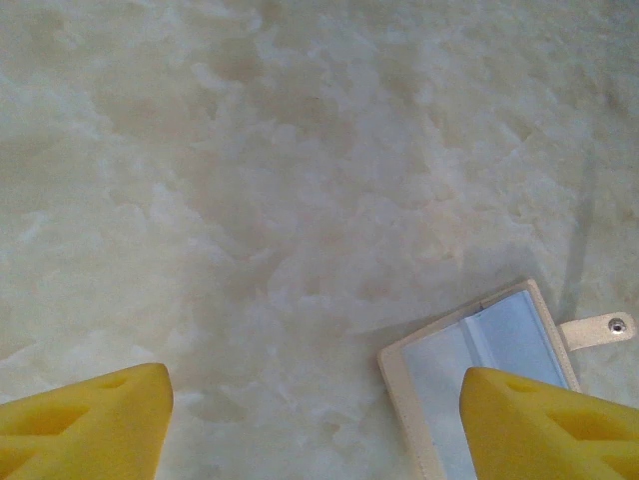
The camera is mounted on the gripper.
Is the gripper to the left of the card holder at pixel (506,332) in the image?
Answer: Yep.
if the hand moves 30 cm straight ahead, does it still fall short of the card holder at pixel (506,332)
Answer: Nope.
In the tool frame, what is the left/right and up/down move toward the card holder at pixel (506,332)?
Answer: Right by 13.6 cm, then down by 10.7 cm.
